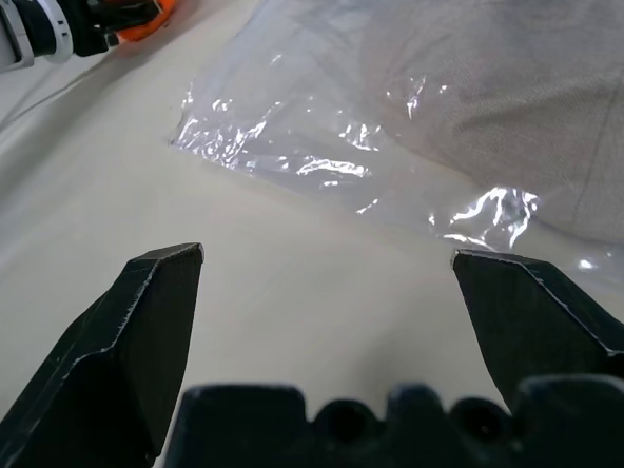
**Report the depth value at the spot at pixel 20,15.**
Depth: 0.334 m.

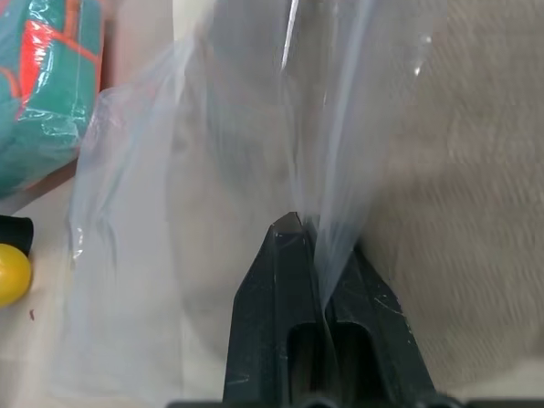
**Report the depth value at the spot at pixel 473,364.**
Depth: 0.082 m.

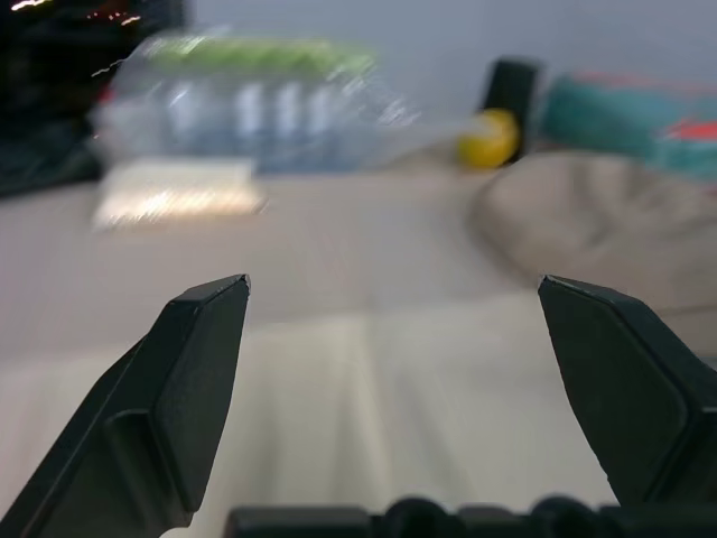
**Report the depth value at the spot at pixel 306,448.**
Depth: 0.199 m.

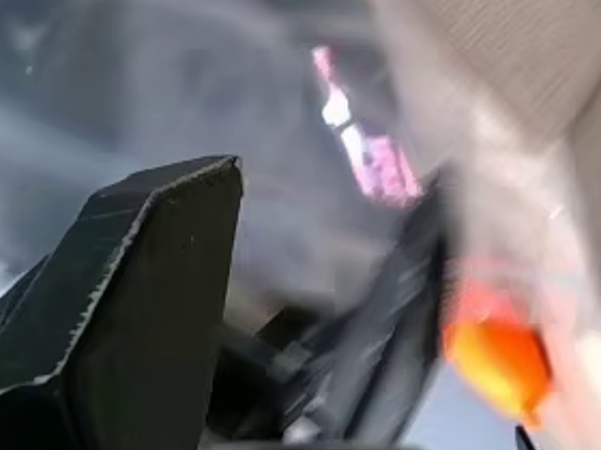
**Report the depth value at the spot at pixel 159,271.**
Depth: 0.078 m.

